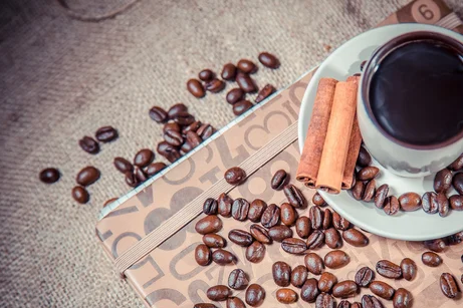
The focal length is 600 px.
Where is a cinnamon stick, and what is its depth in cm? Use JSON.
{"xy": [316, 133], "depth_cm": 33.8}
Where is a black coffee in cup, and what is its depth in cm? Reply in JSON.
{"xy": [424, 92], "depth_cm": 29.4}
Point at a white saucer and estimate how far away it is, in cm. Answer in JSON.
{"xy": [421, 221], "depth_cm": 34.4}
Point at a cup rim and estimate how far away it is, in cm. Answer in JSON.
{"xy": [418, 38], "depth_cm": 29.7}
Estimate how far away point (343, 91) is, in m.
0.336
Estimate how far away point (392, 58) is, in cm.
29.8
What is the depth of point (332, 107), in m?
0.339
